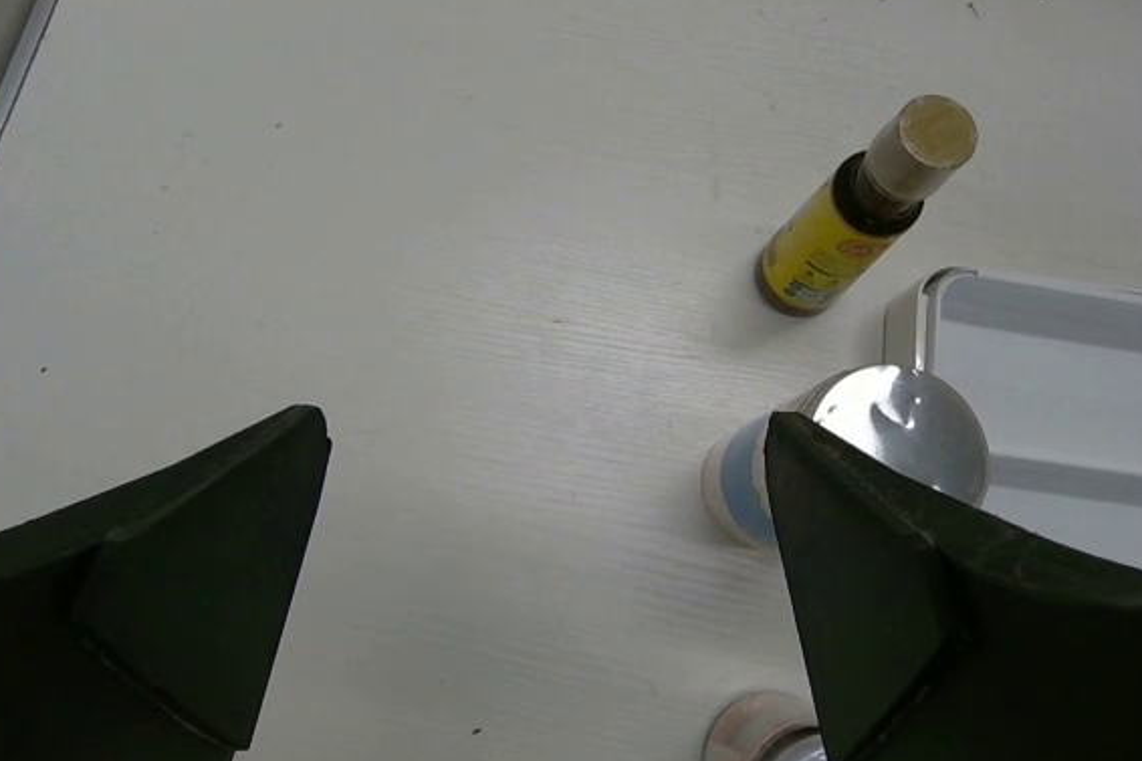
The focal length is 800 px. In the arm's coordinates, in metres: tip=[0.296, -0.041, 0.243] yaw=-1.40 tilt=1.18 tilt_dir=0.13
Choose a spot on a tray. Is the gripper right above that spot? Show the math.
Tray: pixel (1098, 386)
Spot straight below the gripper: (519, 517)
Error right in the picture ~ 0.287 m
Error up in the picture ~ 0.064 m
Picture right, in the arm's axes = (cos(yaw), sin(yaw)) = (cos(-1.40), sin(-1.40)) = (0.170, -0.985)
Picture up, in the arm's axes = (-sin(yaw), cos(yaw)) = (0.985, 0.170)
Move = error right * picture right + error up * picture up = 0.287 * (0.170, -0.985) + 0.064 * (0.985, 0.170) = (0.112, -0.272) m
Goal = tip + move = (0.296, -0.041) + (0.112, -0.272) = (0.408, -0.313) m
Distance to move = sqrt(0.112**2 + (-0.272)**2) = 0.294 m
Lined up (within 0.02 m)? 0.294 >= 0.02, so no
